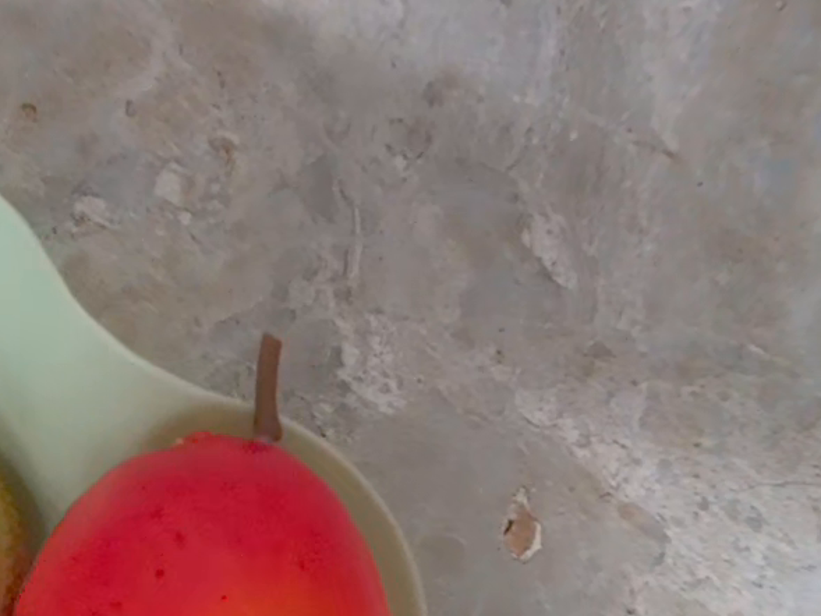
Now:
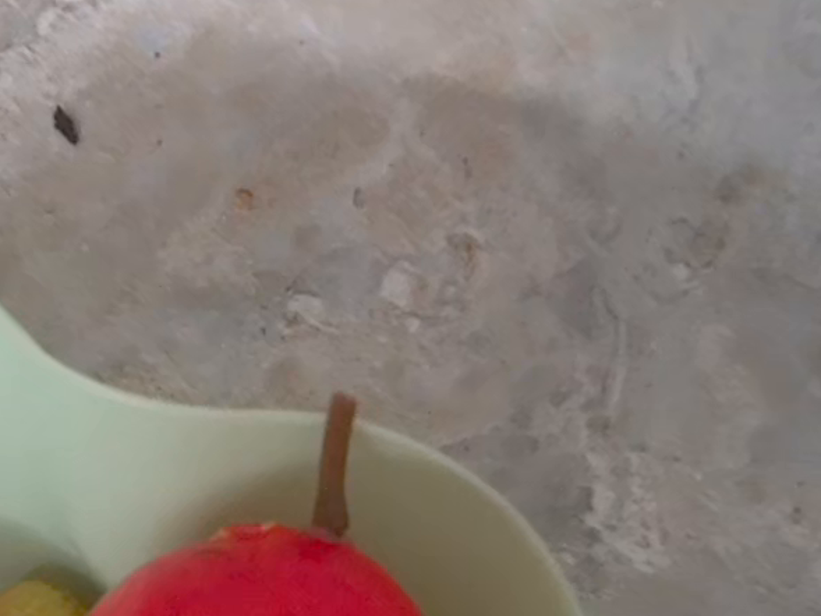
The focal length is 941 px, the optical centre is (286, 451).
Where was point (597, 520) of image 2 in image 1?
[347, 373]
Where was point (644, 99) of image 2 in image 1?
[363, 18]
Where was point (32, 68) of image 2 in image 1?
out of view
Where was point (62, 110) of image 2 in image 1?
out of view
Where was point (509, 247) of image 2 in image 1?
[260, 147]
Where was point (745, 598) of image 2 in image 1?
[463, 426]
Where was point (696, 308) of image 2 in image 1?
[413, 192]
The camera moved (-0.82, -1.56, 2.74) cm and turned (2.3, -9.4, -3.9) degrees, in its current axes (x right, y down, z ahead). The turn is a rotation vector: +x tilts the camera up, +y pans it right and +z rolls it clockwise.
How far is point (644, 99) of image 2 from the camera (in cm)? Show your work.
In image 1: (363, 18)
Lens distortion: small, but non-square pixels can throw off triangulation
Depth ≈ 15.0 cm
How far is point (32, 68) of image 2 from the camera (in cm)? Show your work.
In image 1: out of view, so can't triangulate
Depth ≈ 16.9 cm
